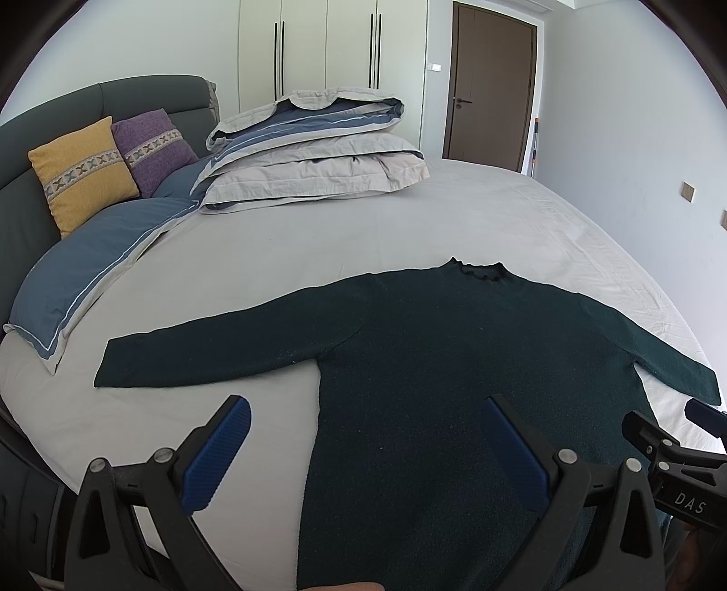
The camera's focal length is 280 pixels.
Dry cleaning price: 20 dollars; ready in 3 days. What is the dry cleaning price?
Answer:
20 dollars
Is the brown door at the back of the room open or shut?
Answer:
Shut
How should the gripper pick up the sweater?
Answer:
Pinch the fabric gently and lift slowly so the knit doesn't stretch or snag.
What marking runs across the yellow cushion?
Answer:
A patterned grey and white band
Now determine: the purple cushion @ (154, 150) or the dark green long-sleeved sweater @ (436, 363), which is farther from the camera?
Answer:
the purple cushion
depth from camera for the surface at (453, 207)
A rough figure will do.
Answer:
roughly 0.70 meters
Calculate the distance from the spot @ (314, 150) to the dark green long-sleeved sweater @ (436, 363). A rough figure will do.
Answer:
roughly 0.69 meters
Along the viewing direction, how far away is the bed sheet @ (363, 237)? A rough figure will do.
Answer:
roughly 0.55 meters
